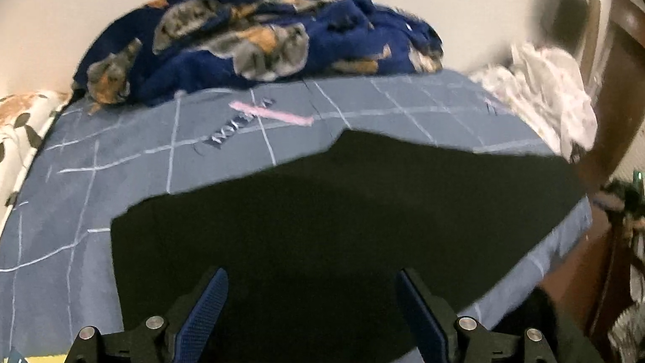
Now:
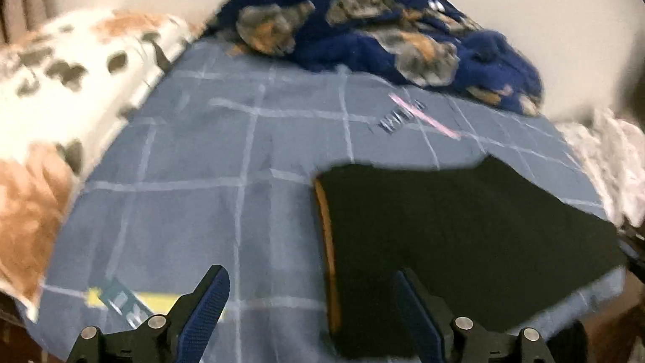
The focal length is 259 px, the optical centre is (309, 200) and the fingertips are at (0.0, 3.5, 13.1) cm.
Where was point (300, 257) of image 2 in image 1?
[105, 307]
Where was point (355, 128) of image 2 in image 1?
[179, 154]
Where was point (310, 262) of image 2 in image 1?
[112, 311]
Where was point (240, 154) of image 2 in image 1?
[78, 215]
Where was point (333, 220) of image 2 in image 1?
[119, 266]
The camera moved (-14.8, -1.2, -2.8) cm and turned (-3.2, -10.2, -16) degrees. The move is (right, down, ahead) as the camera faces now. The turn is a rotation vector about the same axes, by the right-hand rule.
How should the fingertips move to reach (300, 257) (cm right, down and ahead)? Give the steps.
In image 1: (105, 307)
Lens distortion: too large to triangulate
Depth by eye ≈ 21.1 cm
Right of the camera ≈ -0.8 cm
Down from the camera ≈ 4.8 cm
Offset = (right, down, depth) - fingertips = (-0.8, 4.8, 21.1) - (0.0, 3.5, 13.1) = (-0.8, 1.3, 8.0) cm
Between the fingers? no
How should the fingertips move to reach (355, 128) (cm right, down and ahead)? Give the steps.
In image 1: (179, 154)
Lens distortion: too large to triangulate
Depth by eye ≈ 34.0 cm
Right of the camera ≈ 6.2 cm
Down from the camera ≈ -9.7 cm
Offset = (right, down, depth) - fingertips = (6.2, -9.7, 34.0) - (0.0, 3.5, 13.1) = (6.2, -13.2, 20.9) cm
Between the fingers? no
